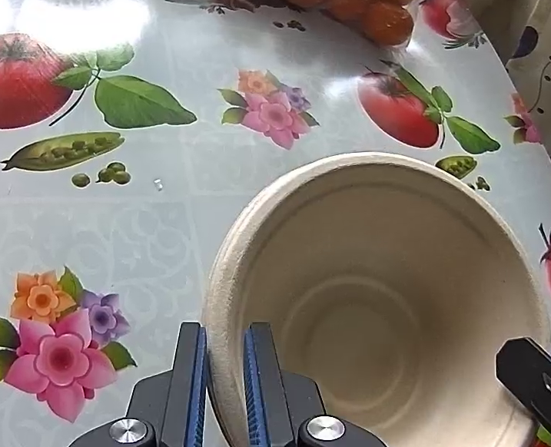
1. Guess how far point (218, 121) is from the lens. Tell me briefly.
The depth is 9.4 inches.
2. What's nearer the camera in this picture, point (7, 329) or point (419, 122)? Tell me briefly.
Point (7, 329) is nearer the lens.
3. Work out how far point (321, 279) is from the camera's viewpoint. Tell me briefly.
That's 7.2 inches.
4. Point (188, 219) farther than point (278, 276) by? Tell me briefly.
Something like 1.4 inches.
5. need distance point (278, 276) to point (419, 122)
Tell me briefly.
Just about 7.8 inches.
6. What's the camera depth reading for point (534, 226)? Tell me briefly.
12.5 inches, roughly.
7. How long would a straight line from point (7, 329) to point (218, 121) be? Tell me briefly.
Around 5.7 inches, point to point.
